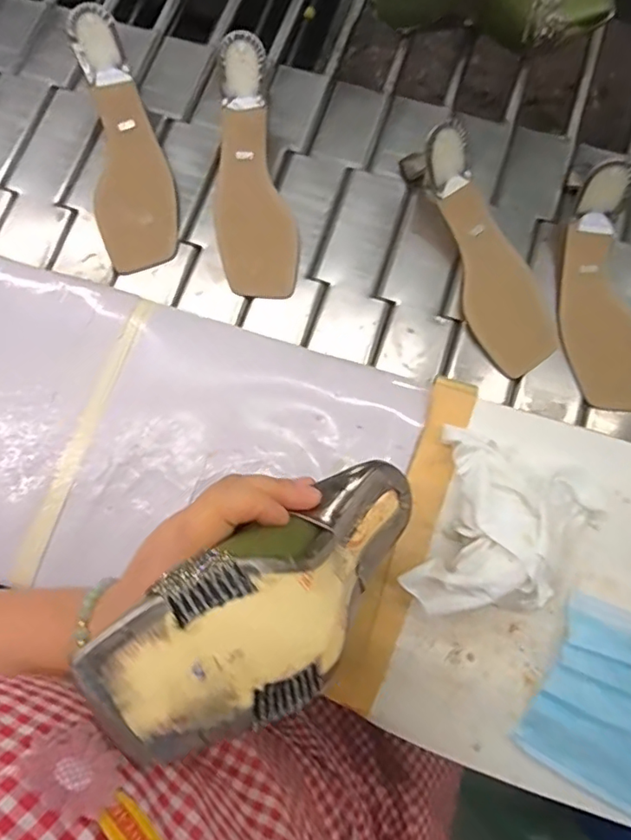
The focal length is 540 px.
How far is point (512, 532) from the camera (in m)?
0.348
